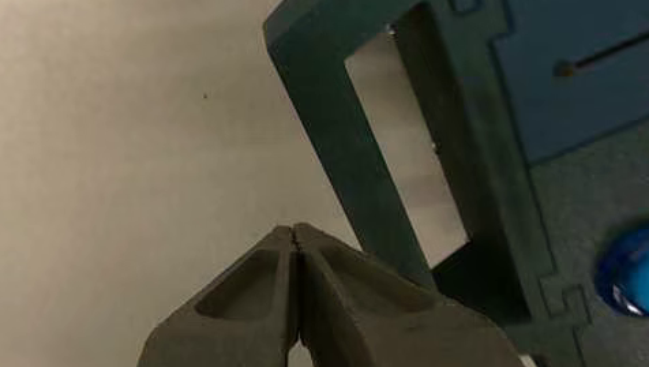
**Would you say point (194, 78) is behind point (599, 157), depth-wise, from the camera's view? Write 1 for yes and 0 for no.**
1

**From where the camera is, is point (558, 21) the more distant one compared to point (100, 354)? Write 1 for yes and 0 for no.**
0

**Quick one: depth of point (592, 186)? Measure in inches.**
6.7 inches

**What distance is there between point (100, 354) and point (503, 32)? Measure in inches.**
9.5 inches

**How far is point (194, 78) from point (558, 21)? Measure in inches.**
5.2 inches

